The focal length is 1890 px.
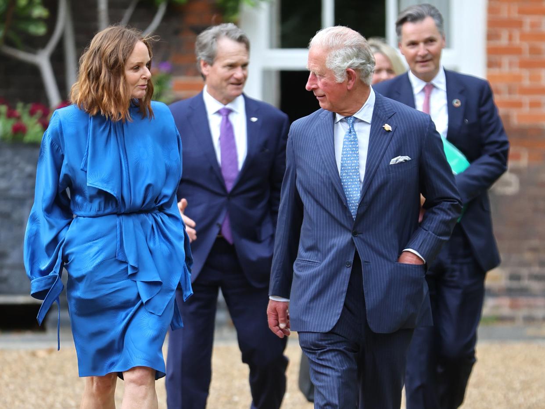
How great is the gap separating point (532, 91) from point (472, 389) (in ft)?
14.9

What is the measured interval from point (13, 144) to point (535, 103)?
4659 millimetres

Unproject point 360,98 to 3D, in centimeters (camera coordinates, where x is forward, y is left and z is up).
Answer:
(785, -37, 44)

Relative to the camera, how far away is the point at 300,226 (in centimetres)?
822

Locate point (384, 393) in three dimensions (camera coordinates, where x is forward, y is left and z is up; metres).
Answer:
(7.76, -0.46, -0.78)

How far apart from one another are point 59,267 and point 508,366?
22.6 feet

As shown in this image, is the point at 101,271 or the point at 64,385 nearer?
the point at 101,271

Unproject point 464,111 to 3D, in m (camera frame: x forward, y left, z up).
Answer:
(10.07, -1.03, 0.49)

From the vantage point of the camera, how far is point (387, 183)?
7664 mm

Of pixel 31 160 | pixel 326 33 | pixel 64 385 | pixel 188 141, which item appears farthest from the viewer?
pixel 31 160

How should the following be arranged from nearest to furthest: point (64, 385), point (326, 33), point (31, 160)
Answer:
point (326, 33)
point (64, 385)
point (31, 160)

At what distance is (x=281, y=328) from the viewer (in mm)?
8352

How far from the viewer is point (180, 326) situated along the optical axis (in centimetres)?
859

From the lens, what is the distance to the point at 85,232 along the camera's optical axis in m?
7.88

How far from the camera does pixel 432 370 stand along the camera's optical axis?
1043cm

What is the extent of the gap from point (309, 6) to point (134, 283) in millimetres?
9788

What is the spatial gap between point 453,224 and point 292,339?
26.7 ft

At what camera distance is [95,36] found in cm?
811

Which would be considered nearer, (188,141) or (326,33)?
(326,33)

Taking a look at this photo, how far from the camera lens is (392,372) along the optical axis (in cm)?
775

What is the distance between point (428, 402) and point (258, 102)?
190 centimetres

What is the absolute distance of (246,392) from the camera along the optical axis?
13.0 meters
